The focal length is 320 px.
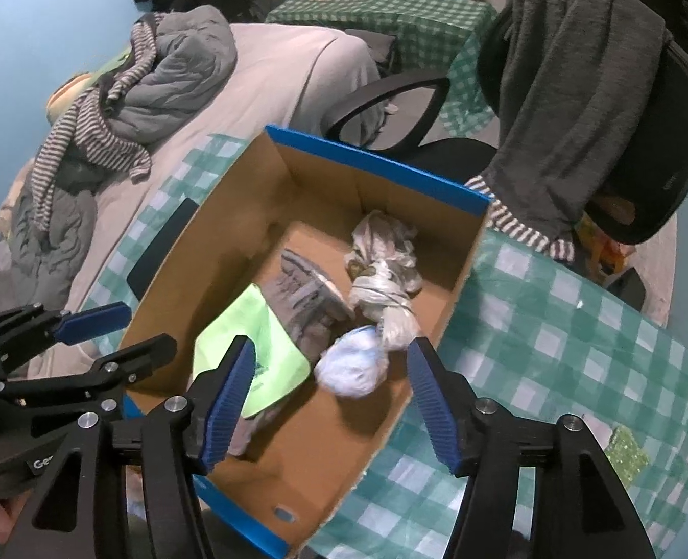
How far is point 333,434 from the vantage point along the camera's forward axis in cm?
27.9

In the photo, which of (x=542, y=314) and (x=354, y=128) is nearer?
(x=542, y=314)

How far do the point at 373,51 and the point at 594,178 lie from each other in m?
1.15

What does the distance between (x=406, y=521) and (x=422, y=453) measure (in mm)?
76

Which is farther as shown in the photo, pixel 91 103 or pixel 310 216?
pixel 91 103

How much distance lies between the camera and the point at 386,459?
26.2 cm

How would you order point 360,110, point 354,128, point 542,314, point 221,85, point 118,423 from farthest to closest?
point 354,128
point 221,85
point 360,110
point 542,314
point 118,423

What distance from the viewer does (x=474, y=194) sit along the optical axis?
0.684 ft

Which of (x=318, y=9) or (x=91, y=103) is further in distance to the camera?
(x=318, y=9)

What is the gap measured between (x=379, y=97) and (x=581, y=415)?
22.42 inches

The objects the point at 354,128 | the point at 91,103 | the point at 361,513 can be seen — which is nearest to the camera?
the point at 361,513

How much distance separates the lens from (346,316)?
283mm

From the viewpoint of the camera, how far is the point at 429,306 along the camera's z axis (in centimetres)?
29.9

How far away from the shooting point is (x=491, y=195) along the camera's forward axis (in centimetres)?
54.9

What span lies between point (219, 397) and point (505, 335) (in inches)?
10.78

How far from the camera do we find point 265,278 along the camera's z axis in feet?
1.13

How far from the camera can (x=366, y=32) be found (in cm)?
113.1

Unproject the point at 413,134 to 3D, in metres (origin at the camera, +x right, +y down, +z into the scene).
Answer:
(0.158, -0.319, 0.634)

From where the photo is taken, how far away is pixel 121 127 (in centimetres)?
74.3

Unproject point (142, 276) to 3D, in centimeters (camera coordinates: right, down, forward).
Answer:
(-28.2, -0.2, 37.8)

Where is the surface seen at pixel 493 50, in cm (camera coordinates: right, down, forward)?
(27.7, -40.7, 40.9)

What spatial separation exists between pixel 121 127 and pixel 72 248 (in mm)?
434

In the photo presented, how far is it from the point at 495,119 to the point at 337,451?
144.1 centimetres
